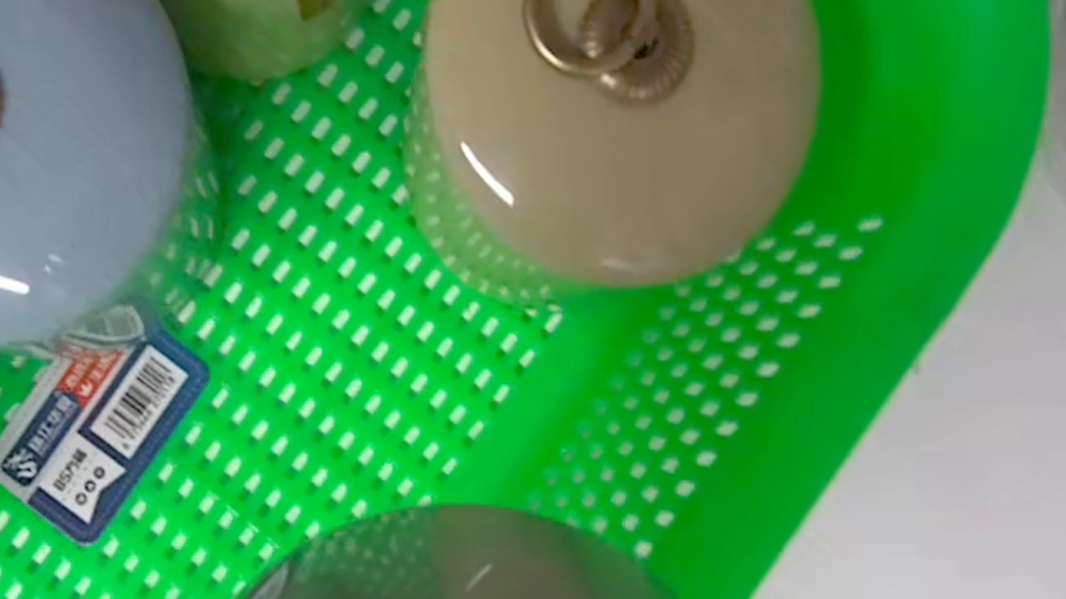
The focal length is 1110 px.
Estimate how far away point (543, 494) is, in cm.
28.7
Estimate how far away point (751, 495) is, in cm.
21.4
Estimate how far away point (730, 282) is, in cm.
26.0
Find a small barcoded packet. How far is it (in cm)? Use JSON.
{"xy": [104, 410], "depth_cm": 28.8}
